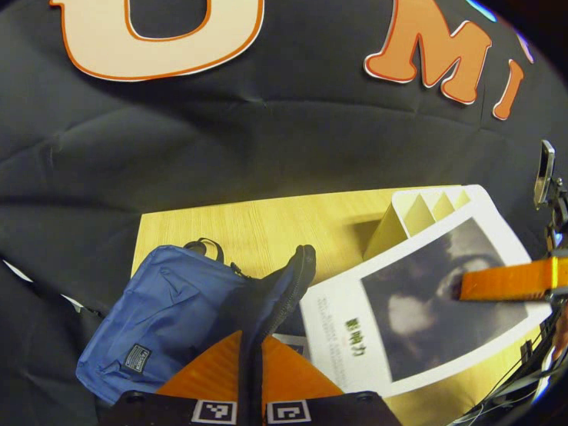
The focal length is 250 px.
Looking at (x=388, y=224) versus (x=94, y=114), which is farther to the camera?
(x=388, y=224)

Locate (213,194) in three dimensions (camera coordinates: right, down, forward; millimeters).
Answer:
(-165, -50, 561)

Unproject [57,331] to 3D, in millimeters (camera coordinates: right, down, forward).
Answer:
(-590, 351, 366)

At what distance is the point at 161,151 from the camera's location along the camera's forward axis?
39.9 cm

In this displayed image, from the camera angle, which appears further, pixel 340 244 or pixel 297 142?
pixel 340 244

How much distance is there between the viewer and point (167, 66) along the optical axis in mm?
260

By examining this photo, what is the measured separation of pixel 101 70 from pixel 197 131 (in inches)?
8.28

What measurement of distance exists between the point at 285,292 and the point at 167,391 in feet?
0.307

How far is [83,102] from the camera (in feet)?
0.812

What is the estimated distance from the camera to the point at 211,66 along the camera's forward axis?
0.926 feet

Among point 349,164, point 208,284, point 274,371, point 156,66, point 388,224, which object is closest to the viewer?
point 274,371

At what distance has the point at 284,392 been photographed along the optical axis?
72 millimetres

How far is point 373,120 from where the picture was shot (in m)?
0.451

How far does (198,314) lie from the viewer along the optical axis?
0.323 m

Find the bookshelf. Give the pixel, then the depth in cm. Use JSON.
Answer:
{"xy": [429, 211], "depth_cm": 44.3}

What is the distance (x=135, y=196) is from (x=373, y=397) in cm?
57.0

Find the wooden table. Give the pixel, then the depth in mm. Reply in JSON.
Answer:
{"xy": [274, 226], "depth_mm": 593}

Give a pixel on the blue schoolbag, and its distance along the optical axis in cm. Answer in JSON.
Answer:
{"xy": [171, 311], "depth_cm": 31.4}

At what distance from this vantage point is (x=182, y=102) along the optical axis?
32.6cm

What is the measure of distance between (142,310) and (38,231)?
377 millimetres
